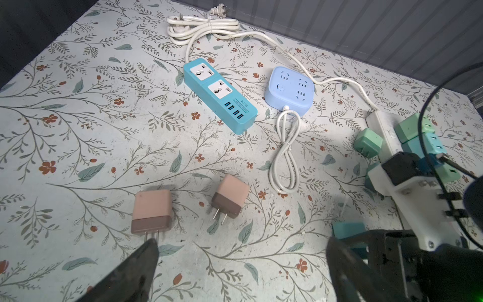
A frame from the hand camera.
Operator: Distance and direction, both horizontal and vertical, from the gripper's aim to the free socket at (220, 90)?
A. left 0.034 metres, then down 0.042 metres B. left 0.034 metres, then up 0.042 metres C. right 0.034 metres, then down 0.042 metres D. right 0.034 metres, then up 0.042 metres
Robot: B
Operator: Still short of the free socket at (220, 90) after the jaws advance 0.5 metres straight ahead?
A. No B. Yes
Robot: A
